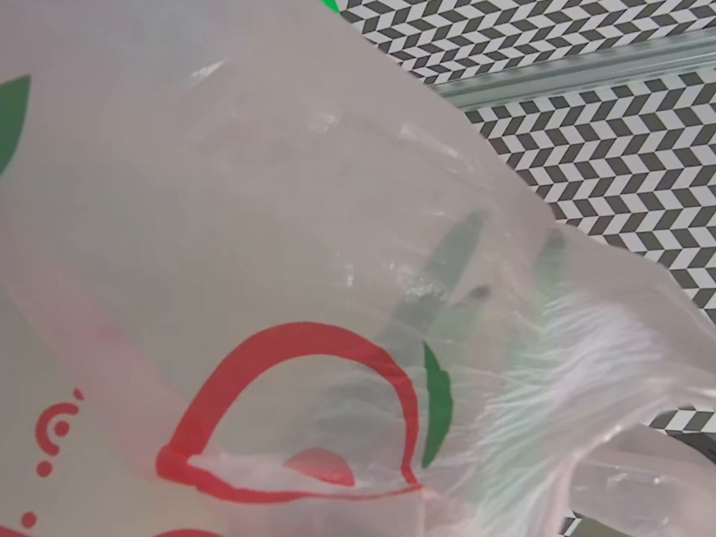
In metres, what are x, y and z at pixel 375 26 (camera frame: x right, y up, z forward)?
(0.022, 0.297, 0.757)

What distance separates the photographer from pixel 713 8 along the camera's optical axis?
2.409ft

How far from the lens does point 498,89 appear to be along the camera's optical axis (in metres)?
0.871

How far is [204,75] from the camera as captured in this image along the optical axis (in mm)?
134

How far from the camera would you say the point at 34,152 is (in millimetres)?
120

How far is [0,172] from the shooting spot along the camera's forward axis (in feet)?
0.383

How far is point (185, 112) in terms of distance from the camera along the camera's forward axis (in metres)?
0.133

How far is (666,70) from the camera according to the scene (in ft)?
2.628

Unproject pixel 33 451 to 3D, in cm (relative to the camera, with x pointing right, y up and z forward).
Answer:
(-7.3, -3.8, 10.5)

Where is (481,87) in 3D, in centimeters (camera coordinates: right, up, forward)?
(19.0, 25.5, 87.7)

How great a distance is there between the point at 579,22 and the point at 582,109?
12.4 cm

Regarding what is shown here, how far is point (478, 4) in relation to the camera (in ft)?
2.367

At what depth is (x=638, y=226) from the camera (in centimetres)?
79.1
